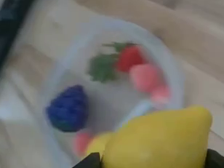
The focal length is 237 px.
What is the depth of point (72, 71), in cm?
34.4
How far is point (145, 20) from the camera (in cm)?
28.7
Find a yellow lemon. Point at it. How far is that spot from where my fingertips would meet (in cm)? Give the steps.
Where the fingertips would meet: at (152, 160), depth ~ 10.9 cm
Yellow lemon: at (154, 162), depth ~ 8.7 cm
Ahead = object depth - fingertip depth = 8.7 - 10.9 = -2.2 cm
Right of the fingertips ~ -0.1 cm
Down from the fingertips ~ -0.3 cm
Distance = sqrt(ahead**2 + right**2 + down**2) = sqrt((-2.2)**2 + (-0.1)**2 + (-0.3)**2) = 2.2 cm
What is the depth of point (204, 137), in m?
0.099
